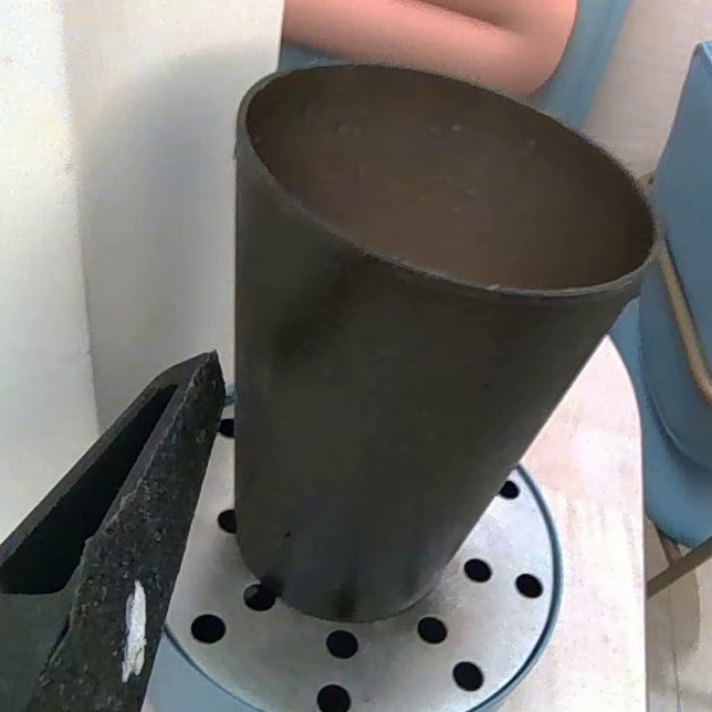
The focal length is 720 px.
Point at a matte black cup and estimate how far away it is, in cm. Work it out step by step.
Location: (443, 224)
Opposite edges: (445, 77), (445, 566)
Size in the image = 566 − 77 = 489 px
Physical size ≈ 10.8 cm
Distance = focal length × physical size ÷ size in the image = 720 × 10.8 ÷ 489 = 15.9 cm
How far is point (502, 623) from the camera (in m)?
0.193
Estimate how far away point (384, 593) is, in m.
0.172
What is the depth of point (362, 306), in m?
0.106
